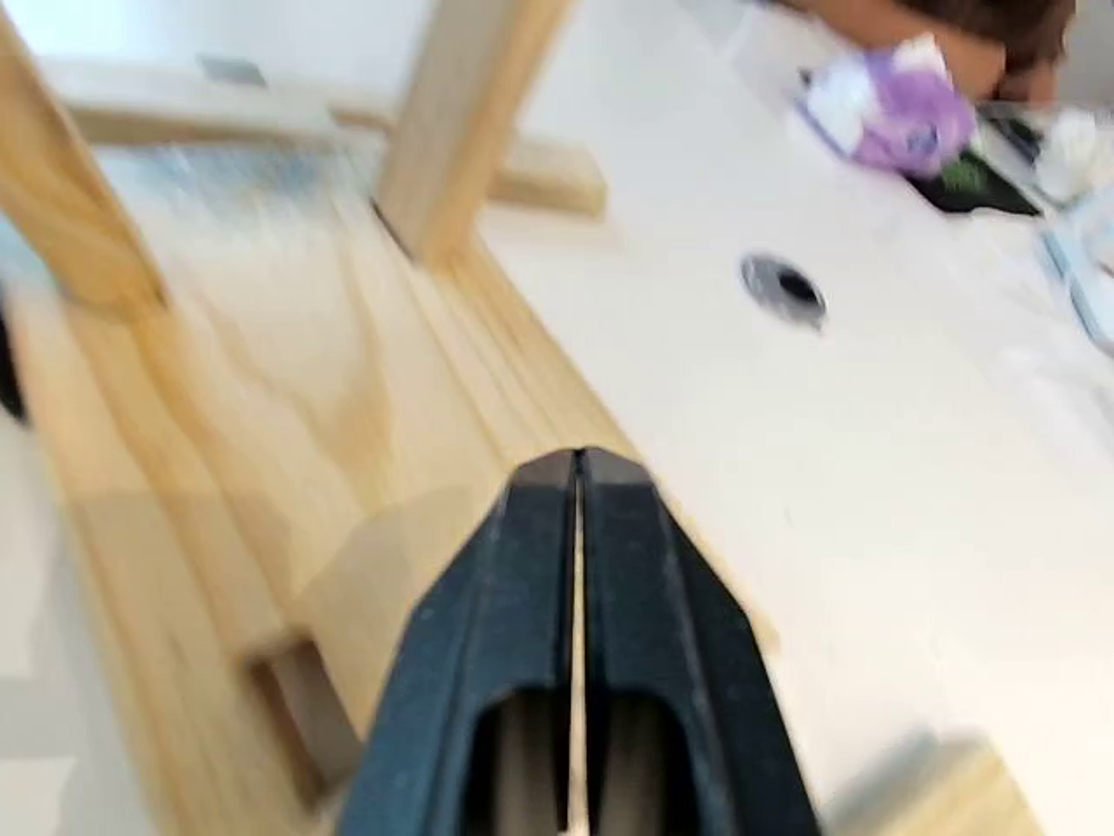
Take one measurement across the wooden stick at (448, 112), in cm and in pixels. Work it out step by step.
True size ≈ 3.7 cm
Edges: (408, 95), (509, 138)
Size in the image = √((509 - 408)² + (138 - 95)²) = 110 px
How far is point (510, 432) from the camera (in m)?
0.166
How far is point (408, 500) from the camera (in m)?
0.143
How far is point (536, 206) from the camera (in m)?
0.248
